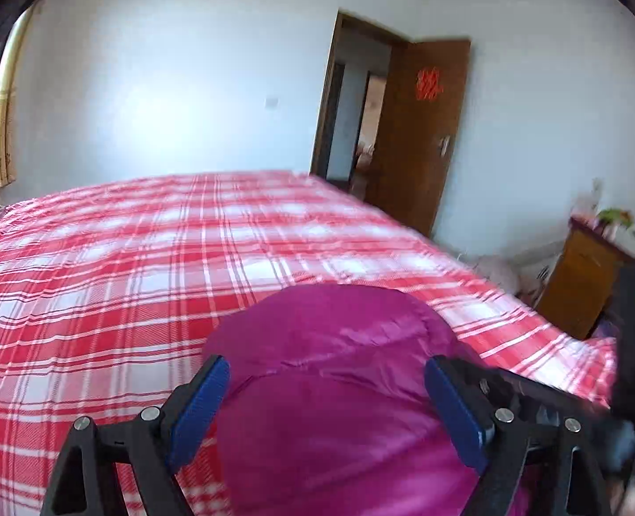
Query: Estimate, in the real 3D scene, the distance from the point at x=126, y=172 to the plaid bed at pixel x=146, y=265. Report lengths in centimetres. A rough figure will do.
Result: Roughly 183 cm in a straight line.
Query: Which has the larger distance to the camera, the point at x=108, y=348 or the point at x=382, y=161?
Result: The point at x=382, y=161 is the farther one.
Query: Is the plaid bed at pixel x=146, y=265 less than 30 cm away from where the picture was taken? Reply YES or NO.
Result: NO
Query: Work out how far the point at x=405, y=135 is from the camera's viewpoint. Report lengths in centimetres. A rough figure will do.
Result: Roughly 231 cm.
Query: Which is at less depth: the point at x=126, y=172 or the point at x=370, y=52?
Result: The point at x=126, y=172 is closest.
